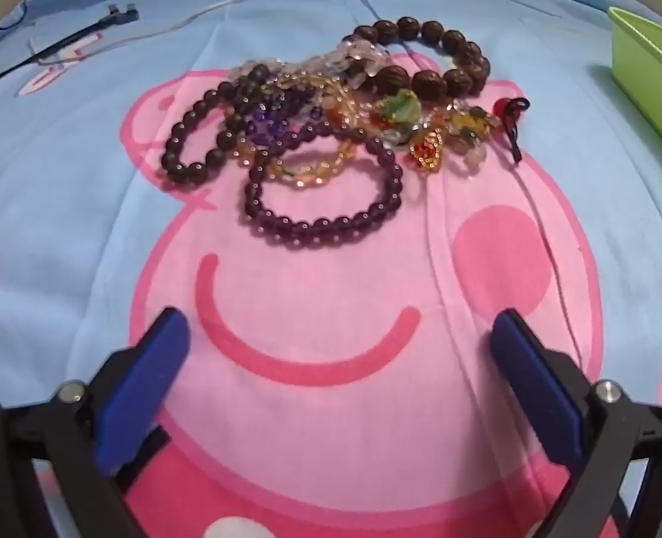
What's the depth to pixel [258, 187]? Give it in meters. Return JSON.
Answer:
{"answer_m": 0.142}
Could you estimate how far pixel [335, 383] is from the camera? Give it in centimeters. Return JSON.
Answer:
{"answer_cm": 10.9}
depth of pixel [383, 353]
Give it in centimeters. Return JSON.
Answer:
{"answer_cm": 11.3}
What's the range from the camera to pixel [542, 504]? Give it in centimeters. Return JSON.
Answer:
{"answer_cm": 8.6}
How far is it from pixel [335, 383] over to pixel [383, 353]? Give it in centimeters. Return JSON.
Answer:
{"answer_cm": 1.7}
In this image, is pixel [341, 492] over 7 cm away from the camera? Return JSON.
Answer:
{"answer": true}
